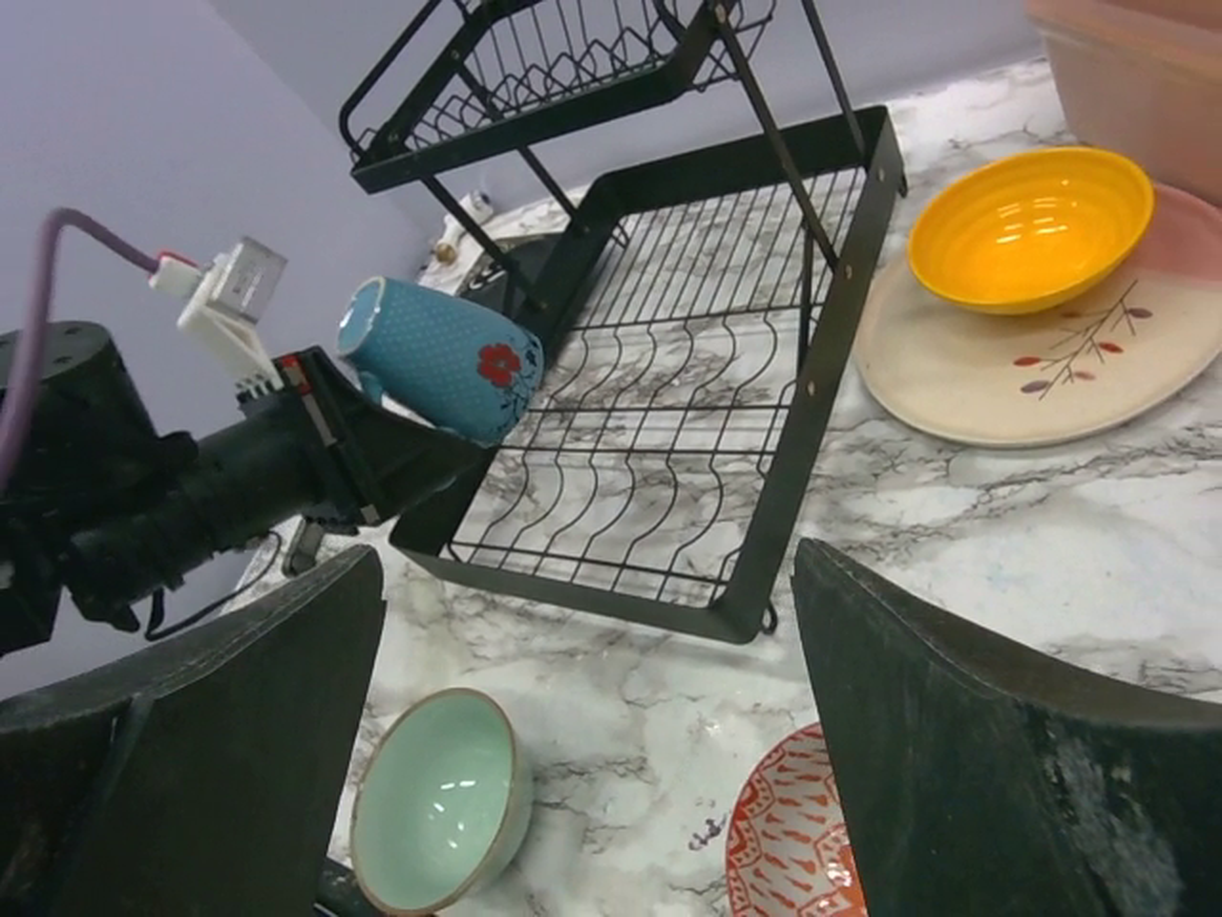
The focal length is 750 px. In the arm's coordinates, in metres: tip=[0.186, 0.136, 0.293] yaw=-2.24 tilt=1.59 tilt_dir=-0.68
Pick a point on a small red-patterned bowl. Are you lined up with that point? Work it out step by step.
Small red-patterned bowl: pixel (791, 868)
Where the gripper would land if lowered straight down: (928, 865)
Gap right in the image ≈ -0.056 m
Gap up in the image ≈ 0.002 m
Image right, in the arm's axes = (cos(yaw), sin(yaw)) = (cos(-2.24), sin(-2.24)) = (-0.620, -0.784)
Image up, in the arm's axes = (-sin(yaw), cos(yaw)) = (0.784, -0.620)
Move = gap right × image right + gap up × image up = -0.056 × (-0.620, -0.784) + 0.002 × (0.784, -0.620) = (0.036, 0.043) m
Target = tip + move = (0.186, 0.136) + (0.036, 0.043) = (0.222, 0.179) m
Distance to move = √(0.036² + 0.043²) = 0.056 m
Lined up (within 0.02 m)? 0.056 ≥ 0.02, so no
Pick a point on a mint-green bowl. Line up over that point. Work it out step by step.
Mint-green bowl: pixel (447, 793)
Where the gripper would land if lowered straight down: (928, 865)
Gap right in the image ≈ -0.267 m
Gap up in the image ≈ 0.068 m
Image right, in the arm's axes = (cos(yaw), sin(yaw)) = (cos(-2.24), sin(-2.24)) = (-0.620, -0.784)
Image up, in the arm's axes = (-sin(yaw), cos(yaw)) = (0.784, -0.620)
Move = gap right × image right + gap up × image up = -0.267 × (-0.620, -0.784) + 0.068 × (0.784, -0.620) = (0.219, 0.167) m
Target = tip + move = (0.186, 0.136) + (0.219, 0.167) = (0.405, 0.303) m
Distance to move = √(0.219² + 0.167²) = 0.275 m
Lined up before moving (within 0.02 m)? 0.275 ≥ 0.02, so no
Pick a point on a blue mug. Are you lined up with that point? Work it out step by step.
Blue mug: pixel (426, 348)
Where the gripper would land if lowered straight down: (928, 865)
Gap right in the image ≈ -0.160 m
Gap up in the image ≈ 0.241 m
Image right, in the arm's axes = (cos(yaw), sin(yaw)) = (cos(-2.24), sin(-2.24)) = (-0.620, -0.784)
Image up, in the arm's axes = (-sin(yaw), cos(yaw)) = (0.784, -0.620)
Move = gap right × image right + gap up × image up = -0.160 × (-0.620, -0.784) + 0.241 × (0.784, -0.620) = (0.288, -0.024) m
Target = tip + move = (0.186, 0.136) + (0.288, -0.024) = (0.474, 0.112) m
Distance to move = √(0.288² + (-0.024)²) = 0.289 m
Lined up (within 0.02 m)? 0.289 ≥ 0.02, so no
